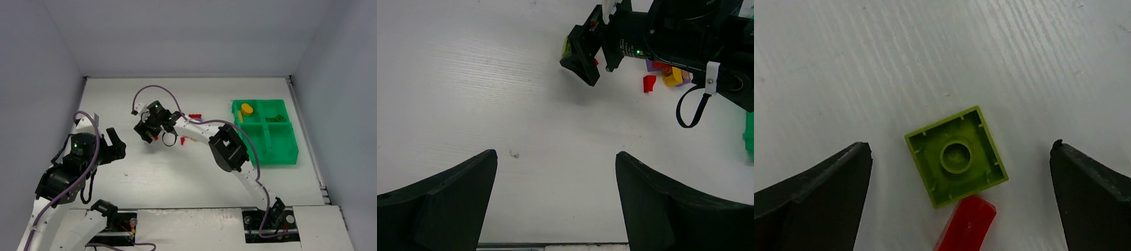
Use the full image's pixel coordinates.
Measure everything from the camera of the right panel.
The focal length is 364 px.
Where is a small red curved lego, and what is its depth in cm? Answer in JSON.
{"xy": [962, 238], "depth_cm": 15.1}
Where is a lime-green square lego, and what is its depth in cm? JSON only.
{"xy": [955, 166], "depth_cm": 14.6}
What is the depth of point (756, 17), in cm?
16.4
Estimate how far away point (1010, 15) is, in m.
0.161
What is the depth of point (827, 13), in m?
0.163
